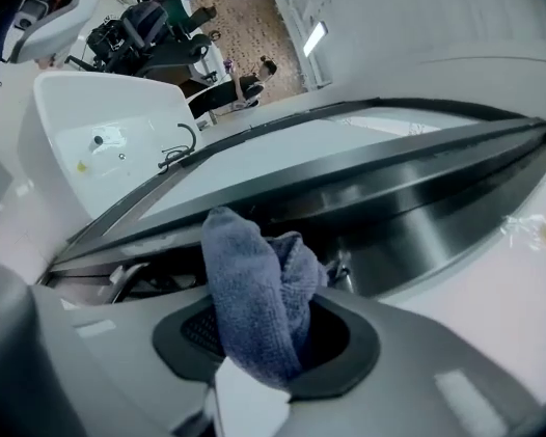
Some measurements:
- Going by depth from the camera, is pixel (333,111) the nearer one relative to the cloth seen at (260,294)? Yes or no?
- no
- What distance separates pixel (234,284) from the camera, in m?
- Pixel (234,284) sits about 0.069 m away.
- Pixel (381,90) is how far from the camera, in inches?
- About 49.8 in.
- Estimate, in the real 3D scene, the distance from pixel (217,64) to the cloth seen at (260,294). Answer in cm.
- It comes to 339.2 cm.
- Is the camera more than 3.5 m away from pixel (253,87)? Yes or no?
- no
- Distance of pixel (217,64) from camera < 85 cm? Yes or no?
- no
